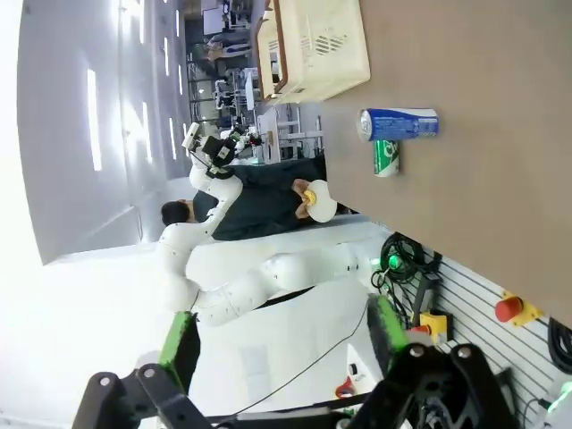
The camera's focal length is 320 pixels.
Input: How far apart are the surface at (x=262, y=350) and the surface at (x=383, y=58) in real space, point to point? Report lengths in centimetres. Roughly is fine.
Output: roughly 179 cm
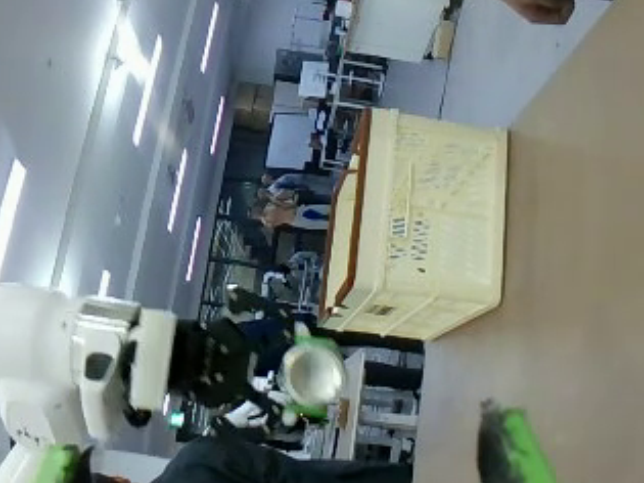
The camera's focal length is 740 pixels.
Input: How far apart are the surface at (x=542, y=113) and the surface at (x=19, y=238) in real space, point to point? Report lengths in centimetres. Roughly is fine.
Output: roughly 341 cm
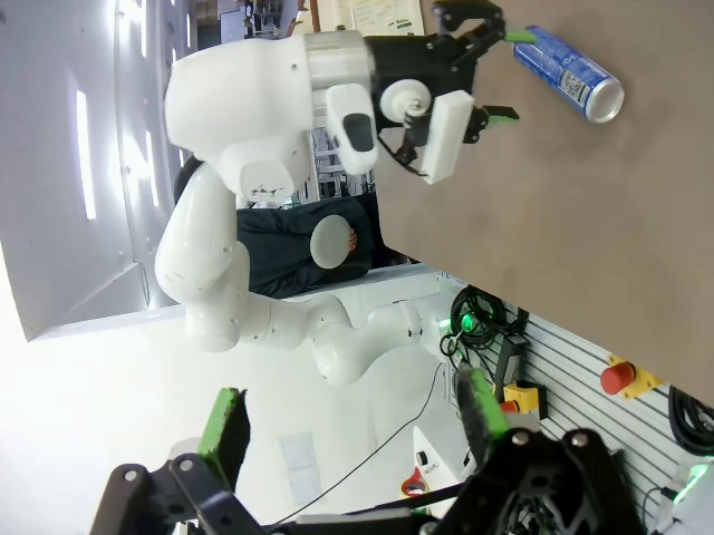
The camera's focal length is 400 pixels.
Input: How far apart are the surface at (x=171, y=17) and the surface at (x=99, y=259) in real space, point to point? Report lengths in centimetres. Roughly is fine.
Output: roughly 453 cm
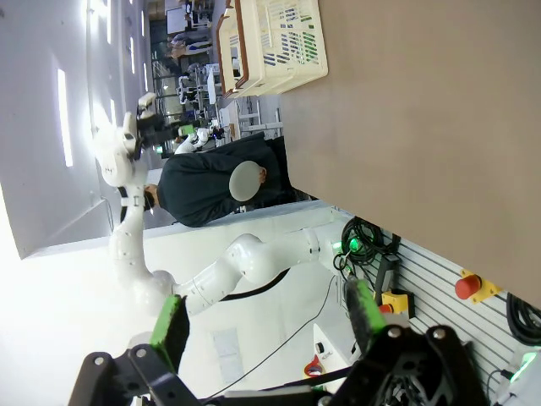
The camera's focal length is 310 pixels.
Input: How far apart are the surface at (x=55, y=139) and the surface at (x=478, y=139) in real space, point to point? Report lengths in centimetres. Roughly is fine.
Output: roughly 335 cm
